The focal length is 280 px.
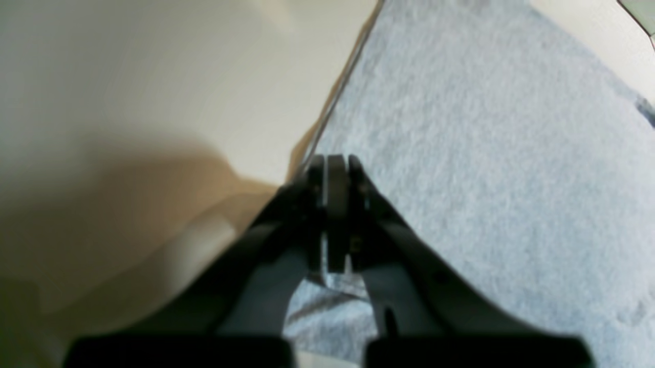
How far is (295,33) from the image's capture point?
0.210 metres

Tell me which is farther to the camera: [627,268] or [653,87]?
[653,87]

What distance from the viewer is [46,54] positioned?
16.0 centimetres

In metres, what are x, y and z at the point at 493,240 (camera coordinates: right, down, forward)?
(0.114, 0.038, 0.197)

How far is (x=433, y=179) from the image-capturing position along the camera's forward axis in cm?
20.0

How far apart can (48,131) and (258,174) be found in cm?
11.3

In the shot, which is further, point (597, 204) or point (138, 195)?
point (597, 204)

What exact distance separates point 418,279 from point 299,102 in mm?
158

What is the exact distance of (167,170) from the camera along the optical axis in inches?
6.14

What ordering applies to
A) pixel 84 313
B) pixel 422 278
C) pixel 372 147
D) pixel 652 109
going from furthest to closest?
pixel 652 109 > pixel 372 147 > pixel 84 313 > pixel 422 278

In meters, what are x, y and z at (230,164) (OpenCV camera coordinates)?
(-0.061, -0.013, 0.166)

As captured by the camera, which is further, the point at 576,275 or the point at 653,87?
the point at 653,87

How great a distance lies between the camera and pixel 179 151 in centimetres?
16.1

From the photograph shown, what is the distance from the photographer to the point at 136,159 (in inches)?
6.05

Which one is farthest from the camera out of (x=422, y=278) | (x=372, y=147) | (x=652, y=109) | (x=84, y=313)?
(x=652, y=109)

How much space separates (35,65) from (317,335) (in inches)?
8.74

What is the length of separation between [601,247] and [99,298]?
341 millimetres

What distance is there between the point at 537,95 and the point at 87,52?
1.168 ft

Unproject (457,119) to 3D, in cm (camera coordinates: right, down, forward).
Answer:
(10.1, -5.5, 22.5)

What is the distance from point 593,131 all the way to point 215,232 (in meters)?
0.346

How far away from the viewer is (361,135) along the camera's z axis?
0.195 m

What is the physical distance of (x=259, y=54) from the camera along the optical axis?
0.644 feet

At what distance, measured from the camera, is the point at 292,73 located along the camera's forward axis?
0.198 metres
